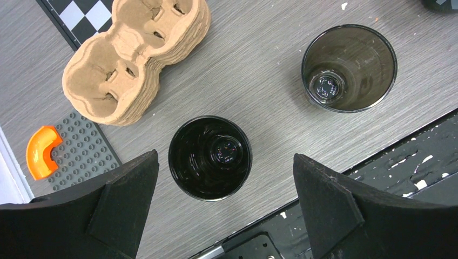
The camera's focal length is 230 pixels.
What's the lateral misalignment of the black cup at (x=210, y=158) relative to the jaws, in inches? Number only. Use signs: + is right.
-0.9

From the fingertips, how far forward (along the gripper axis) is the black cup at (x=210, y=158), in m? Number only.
0.094

